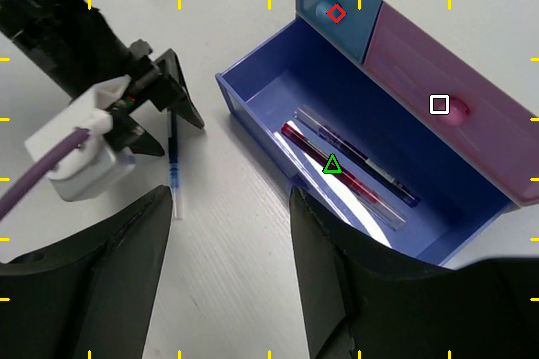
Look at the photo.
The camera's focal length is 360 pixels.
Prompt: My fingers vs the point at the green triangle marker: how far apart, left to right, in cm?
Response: 8.9 cm to the right.

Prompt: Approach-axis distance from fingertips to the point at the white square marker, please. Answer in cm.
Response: 9.7 cm.

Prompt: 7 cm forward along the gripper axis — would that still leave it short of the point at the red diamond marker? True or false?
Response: True.

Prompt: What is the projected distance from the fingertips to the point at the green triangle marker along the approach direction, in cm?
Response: 13.2 cm.

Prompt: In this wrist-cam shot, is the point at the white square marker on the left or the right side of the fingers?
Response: Right.

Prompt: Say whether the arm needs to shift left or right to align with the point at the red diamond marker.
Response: Right.

